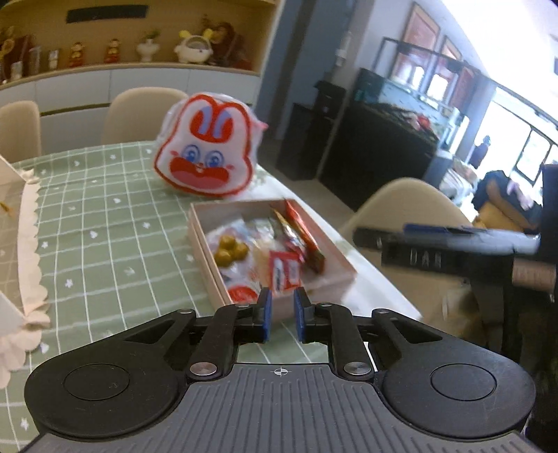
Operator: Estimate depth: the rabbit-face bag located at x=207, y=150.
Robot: 46.7 centimetres.
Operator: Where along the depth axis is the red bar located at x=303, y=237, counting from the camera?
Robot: 42.2 centimetres.
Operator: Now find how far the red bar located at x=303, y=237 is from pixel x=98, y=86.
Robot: 125.8 centimetres.
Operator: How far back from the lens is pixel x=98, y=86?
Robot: 89.8 centimetres.
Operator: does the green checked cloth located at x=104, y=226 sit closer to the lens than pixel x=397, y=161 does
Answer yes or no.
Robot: Yes.
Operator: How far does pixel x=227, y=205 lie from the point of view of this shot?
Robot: 42.5 centimetres.
